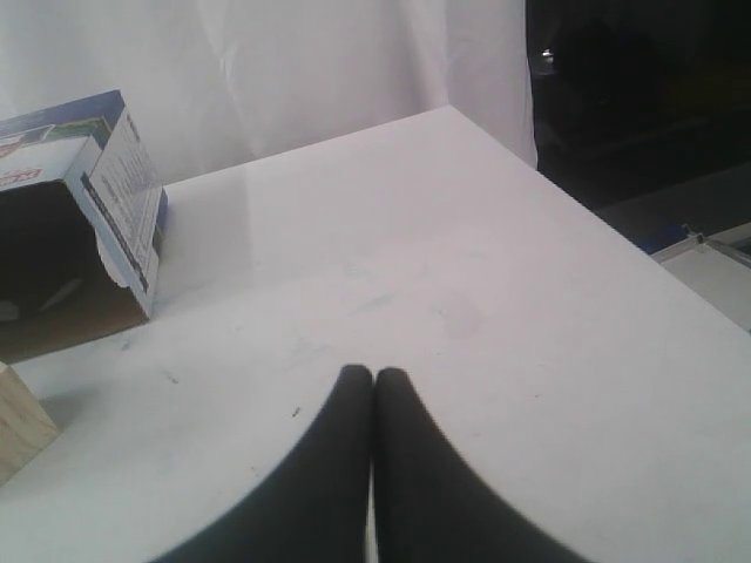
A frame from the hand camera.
Prompt: Quick check: fingertips to the box at (x=82, y=194), along the approach axis, how far in inches?
Response: approx. 12.2 inches

Prompt: Say whether the arm needs to shift left or right to align with the box at (x=82, y=194).
Response: left

